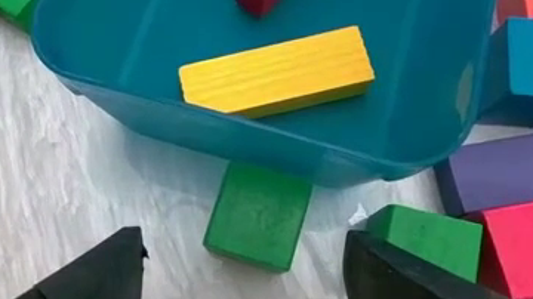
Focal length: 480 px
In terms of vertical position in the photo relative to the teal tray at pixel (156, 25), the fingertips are further down.
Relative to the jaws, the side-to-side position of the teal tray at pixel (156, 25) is 3.1cm left.
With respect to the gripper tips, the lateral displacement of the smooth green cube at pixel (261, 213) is 1.0cm right.
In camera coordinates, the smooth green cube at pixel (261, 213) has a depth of 16.6cm.
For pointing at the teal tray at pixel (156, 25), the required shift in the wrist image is up.
